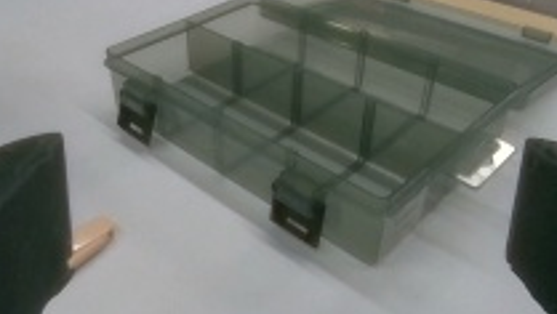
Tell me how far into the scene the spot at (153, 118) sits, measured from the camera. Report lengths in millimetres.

Around 316 millimetres.

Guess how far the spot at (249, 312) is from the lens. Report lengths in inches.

I'd say 9.5 inches.

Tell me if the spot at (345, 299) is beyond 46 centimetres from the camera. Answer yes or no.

No.

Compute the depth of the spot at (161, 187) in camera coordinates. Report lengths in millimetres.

The depth is 303 millimetres.

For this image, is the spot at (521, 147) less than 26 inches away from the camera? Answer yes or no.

Yes.

